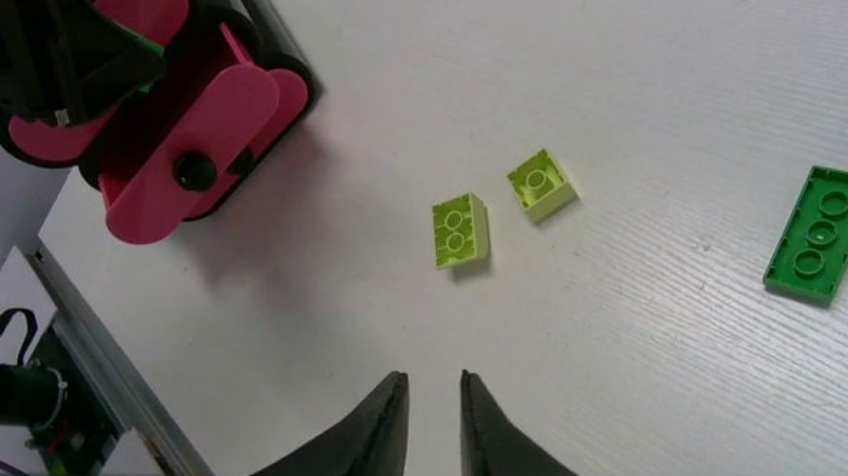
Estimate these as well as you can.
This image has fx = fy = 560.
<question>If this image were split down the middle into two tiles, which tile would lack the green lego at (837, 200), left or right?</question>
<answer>left</answer>
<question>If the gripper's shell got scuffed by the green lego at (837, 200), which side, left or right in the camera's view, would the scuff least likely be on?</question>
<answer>left</answer>
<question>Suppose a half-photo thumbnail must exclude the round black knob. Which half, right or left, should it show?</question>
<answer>right</answer>
